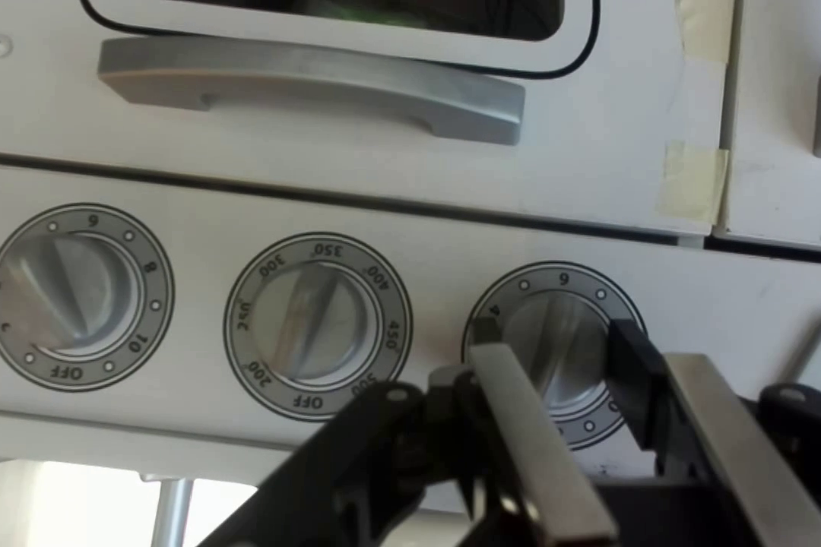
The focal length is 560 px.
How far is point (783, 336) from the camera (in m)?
0.169
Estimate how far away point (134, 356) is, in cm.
16.7
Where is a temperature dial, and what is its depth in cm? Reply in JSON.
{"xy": [554, 302], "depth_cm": 16.6}
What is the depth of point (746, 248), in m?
0.173
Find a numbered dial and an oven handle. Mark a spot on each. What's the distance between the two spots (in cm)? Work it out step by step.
Numbered dial: at (77, 287), depth ≈ 16.1 cm
Oven handle: at (166, 71), depth ≈ 14.9 cm
Gap in the image plane ≈ 6.6 cm
Depth gap = 16.1 - 14.9 = 1.2 cm
Total distance = √(gap in the image plane² + depth gap²) = √(6.6² + 1.2²) = 6.7 cm
